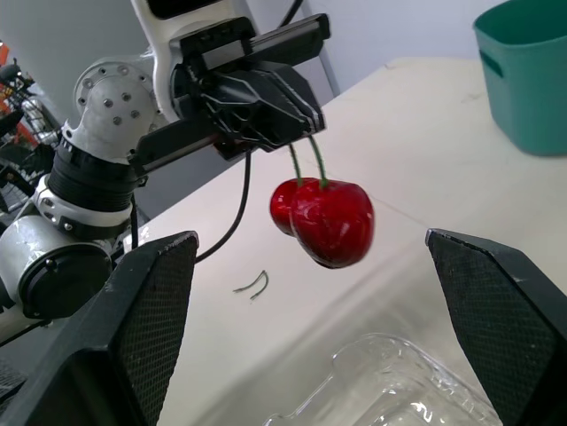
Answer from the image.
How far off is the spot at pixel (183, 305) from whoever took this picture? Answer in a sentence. The estimated depth of the spot at pixel (183, 305) from the camera is 85 millimetres.
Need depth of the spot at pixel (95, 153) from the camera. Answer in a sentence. The distance between the lens and the spot at pixel (95, 153) is 231 millimetres.
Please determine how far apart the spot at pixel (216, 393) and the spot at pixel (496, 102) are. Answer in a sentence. The real-world distance between the spot at pixel (216, 393) and the spot at pixel (496, 102) is approximately 502 millimetres.
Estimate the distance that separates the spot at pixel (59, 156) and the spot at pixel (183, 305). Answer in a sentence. A string stretched from the spot at pixel (59, 156) to the spot at pixel (183, 305) would measure 213 millimetres.
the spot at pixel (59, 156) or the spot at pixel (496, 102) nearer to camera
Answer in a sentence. Of the spot at pixel (59, 156) and the spot at pixel (496, 102), the camera is closer to the spot at pixel (59, 156).
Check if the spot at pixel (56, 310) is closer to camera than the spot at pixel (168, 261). no
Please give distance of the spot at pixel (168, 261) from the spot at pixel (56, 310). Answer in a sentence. The vector from the spot at pixel (168, 261) to the spot at pixel (56, 310) has a length of 225 millimetres.
